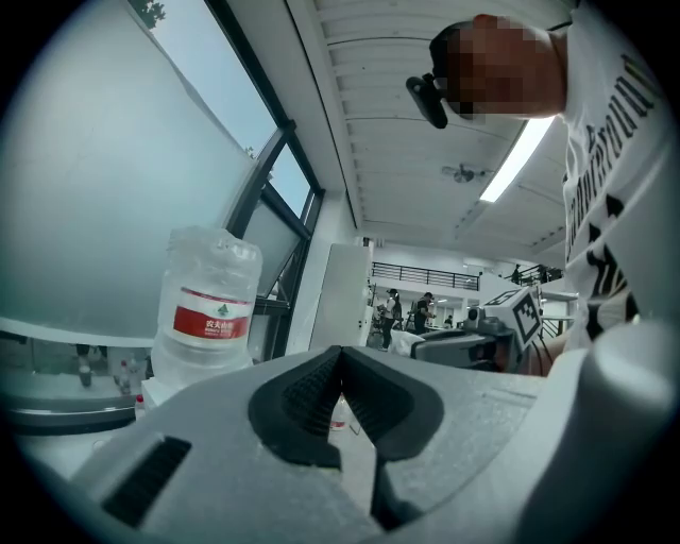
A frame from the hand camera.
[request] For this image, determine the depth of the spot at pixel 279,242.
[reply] 149 cm
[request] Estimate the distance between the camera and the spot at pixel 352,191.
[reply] 213 cm
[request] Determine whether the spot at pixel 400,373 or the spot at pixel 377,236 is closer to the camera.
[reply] The spot at pixel 400,373
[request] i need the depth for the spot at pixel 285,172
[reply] 137 cm
